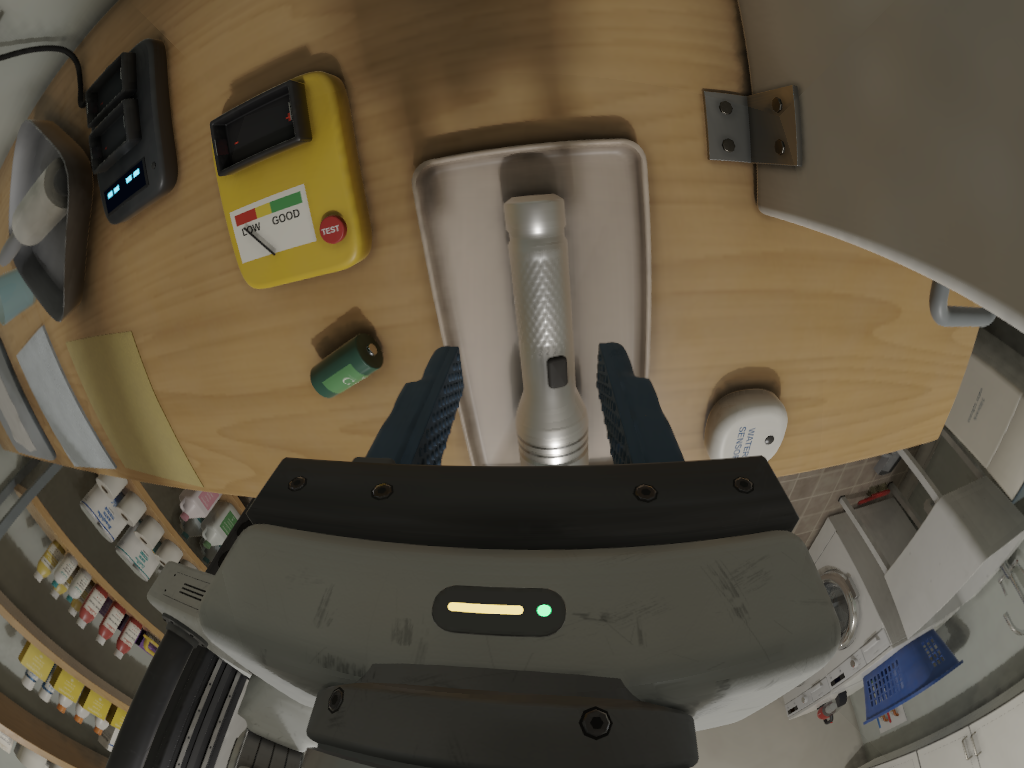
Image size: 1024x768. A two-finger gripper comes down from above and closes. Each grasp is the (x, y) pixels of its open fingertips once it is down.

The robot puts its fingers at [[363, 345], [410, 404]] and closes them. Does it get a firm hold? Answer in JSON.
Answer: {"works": false, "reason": "finger_hits_object"}

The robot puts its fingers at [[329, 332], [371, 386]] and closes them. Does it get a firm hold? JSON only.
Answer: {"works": true}

